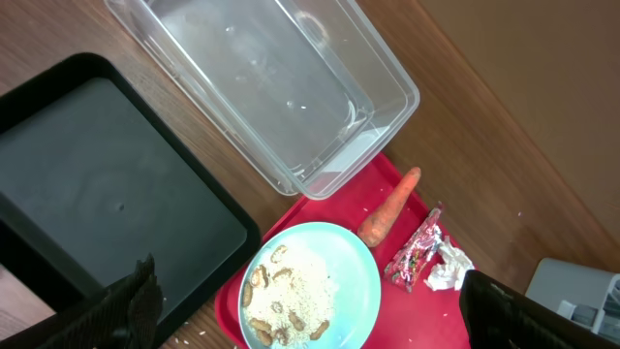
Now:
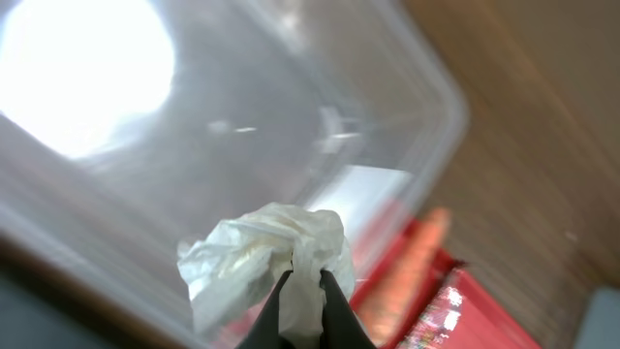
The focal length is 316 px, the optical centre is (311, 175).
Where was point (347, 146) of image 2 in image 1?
[360, 126]
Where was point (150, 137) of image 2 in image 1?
[253, 105]
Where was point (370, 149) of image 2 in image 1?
[373, 122]
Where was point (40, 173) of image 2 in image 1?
[200, 115]
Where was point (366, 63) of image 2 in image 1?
[372, 73]
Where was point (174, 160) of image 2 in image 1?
[264, 119]
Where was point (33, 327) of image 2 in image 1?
[188, 193]
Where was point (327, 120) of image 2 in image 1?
[349, 109]
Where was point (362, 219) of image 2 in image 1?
[366, 145]
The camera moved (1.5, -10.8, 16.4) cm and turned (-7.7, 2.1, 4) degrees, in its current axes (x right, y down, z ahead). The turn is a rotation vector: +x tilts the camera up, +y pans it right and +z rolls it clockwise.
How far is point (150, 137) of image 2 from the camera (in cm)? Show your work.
In image 1: (253, 105)
Lens distortion: small
Corrected for the turn = (253, 105) rotated by (7.7, -2.1, -4) degrees = (232, 63)
Parallax in x = 232 - 150 = 82 px
Pixels from centre = 232 - 311 = -79 px
Depth = (focal length · move right - pixels from centre · move ahead) / parallax = (316 · 1.5 - (-79) · 16.4) / 82 = (474 - (-1295.6)) / 82 = 1769.6 / 82 = 21.6 cm
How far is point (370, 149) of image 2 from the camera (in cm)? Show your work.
In image 1: (373, 122)
Lens distortion: small
Corrected for the turn = (373, 122) rotated by (7.7, -2.1, -4) degrees = (357, 74)
Parallax in y = 74 - 149 = -75 px
Pixels from centre = 74 - 175 = -101 px
Depth = (focal length · move down - pixels from centre · move ahead) / parallax = (316 · (-10.8) - (-101) · 16.4) / (-75) = (-3412.8 - (-1656.4)) / (-75) = -1756.4 / (-75) = 23.4 cm
